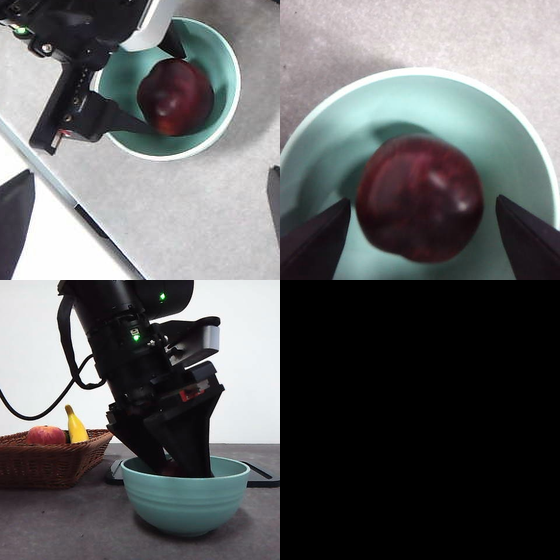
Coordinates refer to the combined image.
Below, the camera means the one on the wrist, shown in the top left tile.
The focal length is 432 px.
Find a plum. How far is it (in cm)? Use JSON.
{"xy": [174, 96], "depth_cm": 32.5}
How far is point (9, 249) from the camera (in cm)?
10.4
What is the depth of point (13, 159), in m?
0.42
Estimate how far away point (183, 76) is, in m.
0.33
